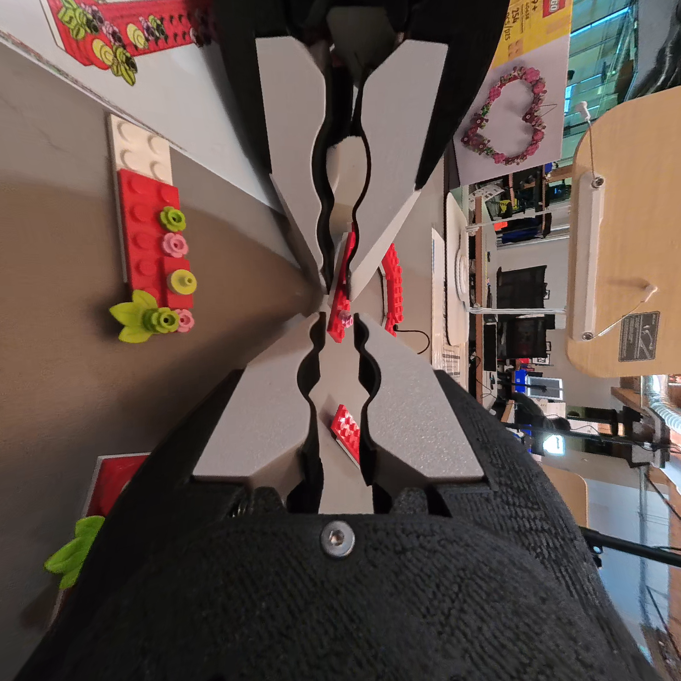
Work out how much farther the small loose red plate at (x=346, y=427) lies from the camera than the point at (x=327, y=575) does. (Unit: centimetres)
13.2
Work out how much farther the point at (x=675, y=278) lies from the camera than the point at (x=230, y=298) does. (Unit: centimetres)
23.8
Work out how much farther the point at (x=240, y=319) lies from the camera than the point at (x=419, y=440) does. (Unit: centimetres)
5.1
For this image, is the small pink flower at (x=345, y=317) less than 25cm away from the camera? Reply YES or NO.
YES.
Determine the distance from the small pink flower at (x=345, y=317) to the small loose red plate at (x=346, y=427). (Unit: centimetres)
7.1
